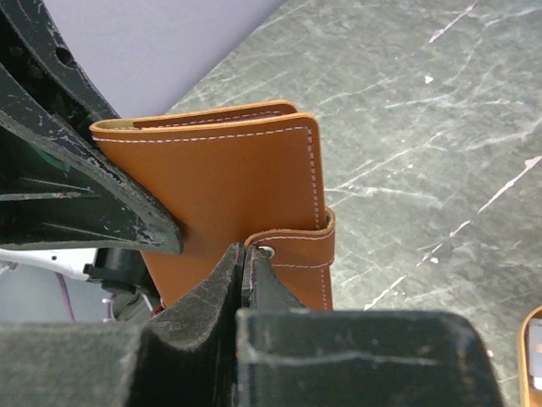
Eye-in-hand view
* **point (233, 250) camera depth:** 0.13 metres.
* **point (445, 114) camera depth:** 0.54 metres.
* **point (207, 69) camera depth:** 0.76 metres.
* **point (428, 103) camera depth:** 0.55 metres.
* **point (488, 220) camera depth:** 0.47 metres.
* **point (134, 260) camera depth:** 0.50 metres.
